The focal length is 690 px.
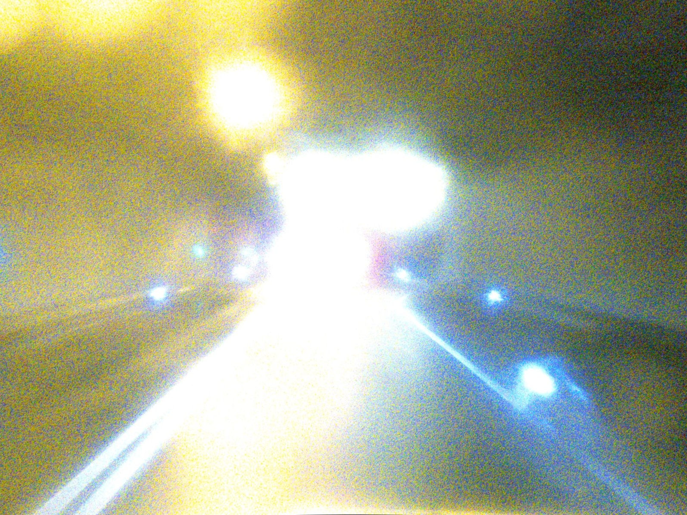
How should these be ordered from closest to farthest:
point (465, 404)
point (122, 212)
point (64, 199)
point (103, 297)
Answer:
point (465, 404) < point (64, 199) < point (103, 297) < point (122, 212)

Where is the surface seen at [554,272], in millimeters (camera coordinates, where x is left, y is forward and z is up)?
(-6706, 21894, -445)

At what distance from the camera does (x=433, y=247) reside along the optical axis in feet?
125

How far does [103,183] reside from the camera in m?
20.6

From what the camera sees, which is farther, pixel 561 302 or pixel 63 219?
pixel 561 302

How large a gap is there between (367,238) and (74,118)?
23.0m

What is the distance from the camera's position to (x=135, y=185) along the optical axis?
2431cm

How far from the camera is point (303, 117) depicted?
3739 centimetres

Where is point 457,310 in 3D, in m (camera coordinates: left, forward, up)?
(-6.19, 37.73, -2.74)

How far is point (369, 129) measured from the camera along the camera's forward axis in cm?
3759

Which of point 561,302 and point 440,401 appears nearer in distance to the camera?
point 440,401

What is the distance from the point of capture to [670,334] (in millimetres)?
12011

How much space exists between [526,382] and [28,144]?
11.9 m

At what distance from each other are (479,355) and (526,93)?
685cm

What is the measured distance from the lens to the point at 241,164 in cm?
3755

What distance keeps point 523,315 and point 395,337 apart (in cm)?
2048

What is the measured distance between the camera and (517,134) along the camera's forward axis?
2058 centimetres

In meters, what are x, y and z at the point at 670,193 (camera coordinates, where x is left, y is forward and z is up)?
(-6.93, 14.59, 1.29)

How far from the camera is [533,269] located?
24.0m

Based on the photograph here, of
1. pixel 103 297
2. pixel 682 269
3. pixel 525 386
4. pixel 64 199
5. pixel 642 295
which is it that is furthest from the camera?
pixel 103 297

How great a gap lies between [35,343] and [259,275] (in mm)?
25742

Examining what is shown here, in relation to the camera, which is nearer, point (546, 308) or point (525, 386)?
point (525, 386)

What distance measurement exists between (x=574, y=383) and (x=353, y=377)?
30613 mm
